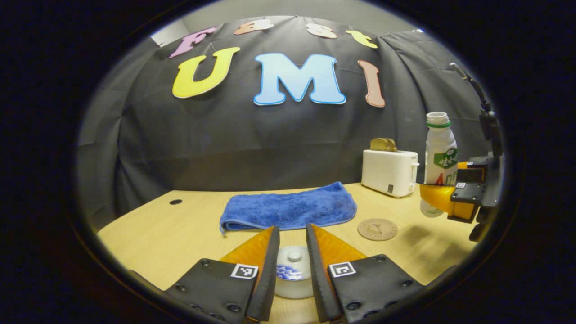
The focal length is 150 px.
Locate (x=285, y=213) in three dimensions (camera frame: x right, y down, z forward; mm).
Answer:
(-15, 137, 346)

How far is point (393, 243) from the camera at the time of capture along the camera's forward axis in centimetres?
18.4

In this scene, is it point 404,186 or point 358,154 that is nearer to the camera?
point 404,186

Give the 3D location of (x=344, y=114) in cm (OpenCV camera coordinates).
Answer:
(23.6, -25.6, 58.8)

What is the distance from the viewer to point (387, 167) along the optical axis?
1.416 feet

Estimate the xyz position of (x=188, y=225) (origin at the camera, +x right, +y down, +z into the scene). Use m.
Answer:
(-0.283, 0.188, 0.293)

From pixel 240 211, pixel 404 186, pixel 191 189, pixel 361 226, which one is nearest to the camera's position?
pixel 361 226

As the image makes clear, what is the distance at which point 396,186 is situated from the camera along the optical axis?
0.394 metres

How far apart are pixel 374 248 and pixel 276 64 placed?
2.672 feet

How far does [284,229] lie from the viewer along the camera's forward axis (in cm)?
30.8

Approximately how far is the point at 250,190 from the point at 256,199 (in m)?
0.197

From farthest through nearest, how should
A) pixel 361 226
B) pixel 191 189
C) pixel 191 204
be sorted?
pixel 191 189 → pixel 191 204 → pixel 361 226

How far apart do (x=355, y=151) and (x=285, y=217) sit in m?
0.477

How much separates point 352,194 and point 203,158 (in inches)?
25.44

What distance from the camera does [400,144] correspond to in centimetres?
62.7

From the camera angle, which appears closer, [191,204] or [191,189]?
[191,204]

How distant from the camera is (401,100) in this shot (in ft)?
1.894

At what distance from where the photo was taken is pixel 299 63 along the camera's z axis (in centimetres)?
52.8

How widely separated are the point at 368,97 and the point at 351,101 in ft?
0.385

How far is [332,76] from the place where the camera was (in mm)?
546

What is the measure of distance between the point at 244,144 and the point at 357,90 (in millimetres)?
612

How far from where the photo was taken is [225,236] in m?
0.271

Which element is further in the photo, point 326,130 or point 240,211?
point 326,130
